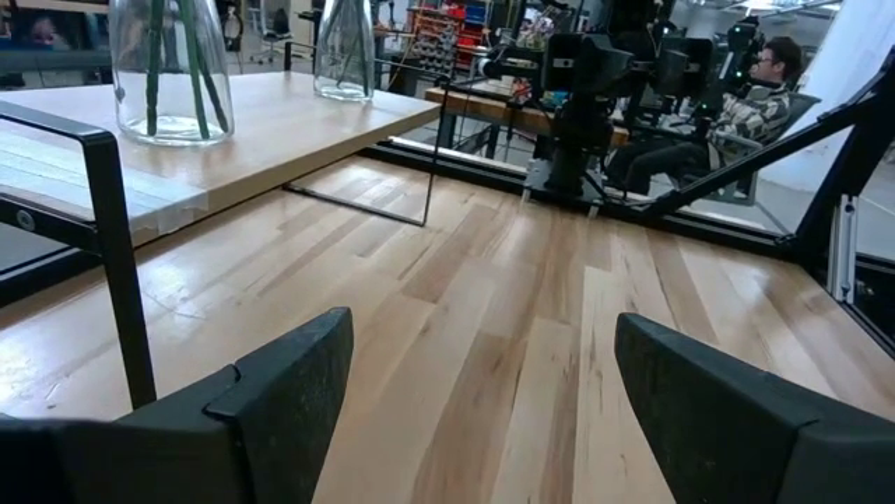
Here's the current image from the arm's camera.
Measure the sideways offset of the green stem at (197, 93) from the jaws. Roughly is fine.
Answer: Left 15 centimeters
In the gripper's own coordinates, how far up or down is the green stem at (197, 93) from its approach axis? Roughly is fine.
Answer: Up 6 centimeters
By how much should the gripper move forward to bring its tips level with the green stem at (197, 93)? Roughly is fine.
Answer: 16 centimeters
